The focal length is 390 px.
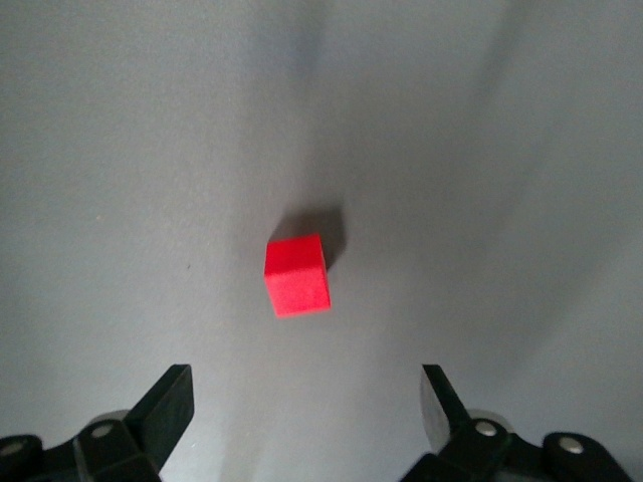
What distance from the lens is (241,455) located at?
1.380 ft

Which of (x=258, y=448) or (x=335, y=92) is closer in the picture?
(x=335, y=92)

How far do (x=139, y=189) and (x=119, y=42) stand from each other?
80 millimetres

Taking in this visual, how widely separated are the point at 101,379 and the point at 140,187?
0.20 metres

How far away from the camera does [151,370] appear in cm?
33.1

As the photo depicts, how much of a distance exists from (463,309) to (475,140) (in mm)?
140

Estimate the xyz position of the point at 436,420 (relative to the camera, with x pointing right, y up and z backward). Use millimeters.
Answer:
(36, -57, -124)

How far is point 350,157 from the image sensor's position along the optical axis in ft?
0.75

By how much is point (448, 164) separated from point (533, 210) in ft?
0.24

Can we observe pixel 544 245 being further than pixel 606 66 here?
Yes

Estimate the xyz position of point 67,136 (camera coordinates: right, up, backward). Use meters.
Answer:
(-0.142, 0.059, -0.213)

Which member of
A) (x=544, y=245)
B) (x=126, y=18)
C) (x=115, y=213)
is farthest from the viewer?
(x=544, y=245)

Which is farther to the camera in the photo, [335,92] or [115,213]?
[115,213]

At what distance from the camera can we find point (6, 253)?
0.26 meters

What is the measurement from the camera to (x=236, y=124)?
21.3 cm

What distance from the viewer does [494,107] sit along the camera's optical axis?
8.46 inches

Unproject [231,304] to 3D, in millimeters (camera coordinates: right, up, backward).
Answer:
(-69, -47, -291)

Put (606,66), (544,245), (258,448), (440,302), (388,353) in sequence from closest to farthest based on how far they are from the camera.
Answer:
1. (606,66)
2. (544,245)
3. (440,302)
4. (388,353)
5. (258,448)

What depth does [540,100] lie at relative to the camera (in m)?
0.21

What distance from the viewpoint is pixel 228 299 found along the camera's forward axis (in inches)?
11.34

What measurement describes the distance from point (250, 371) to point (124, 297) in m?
0.12

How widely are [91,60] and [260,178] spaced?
0.10 m

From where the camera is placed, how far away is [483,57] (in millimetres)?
200
